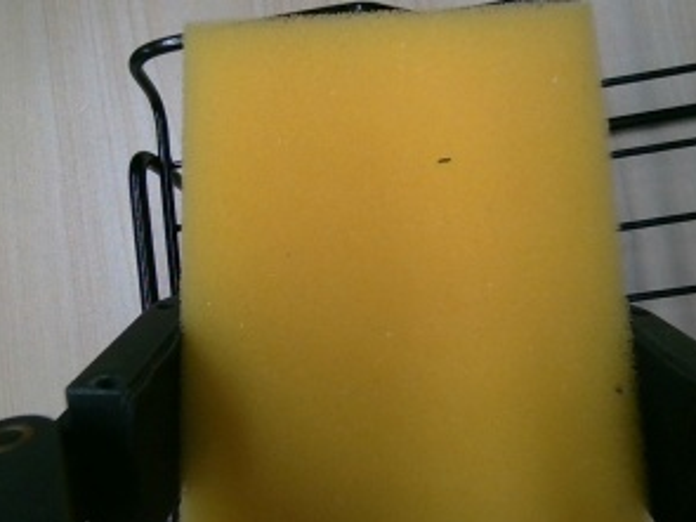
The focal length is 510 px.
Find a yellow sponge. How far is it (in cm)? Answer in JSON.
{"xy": [409, 428], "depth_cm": 7.4}
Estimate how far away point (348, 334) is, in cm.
7.6
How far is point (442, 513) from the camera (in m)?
0.073
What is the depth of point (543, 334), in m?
0.075
